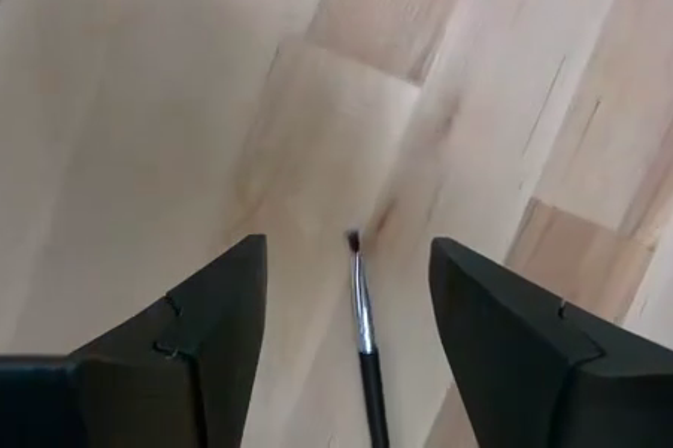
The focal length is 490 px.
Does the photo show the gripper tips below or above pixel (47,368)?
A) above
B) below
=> A) above
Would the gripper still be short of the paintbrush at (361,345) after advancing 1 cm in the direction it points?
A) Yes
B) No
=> A) Yes
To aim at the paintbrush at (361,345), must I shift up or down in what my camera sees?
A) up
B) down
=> B) down
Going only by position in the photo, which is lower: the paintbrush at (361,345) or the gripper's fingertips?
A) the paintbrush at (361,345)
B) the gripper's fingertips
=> A) the paintbrush at (361,345)
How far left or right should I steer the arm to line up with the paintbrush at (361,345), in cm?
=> 0.7 cm to the right
